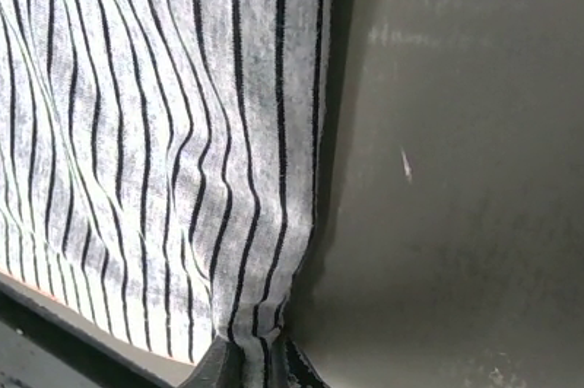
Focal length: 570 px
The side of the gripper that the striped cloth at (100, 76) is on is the left.
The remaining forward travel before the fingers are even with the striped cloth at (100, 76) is 2.5 centimetres.
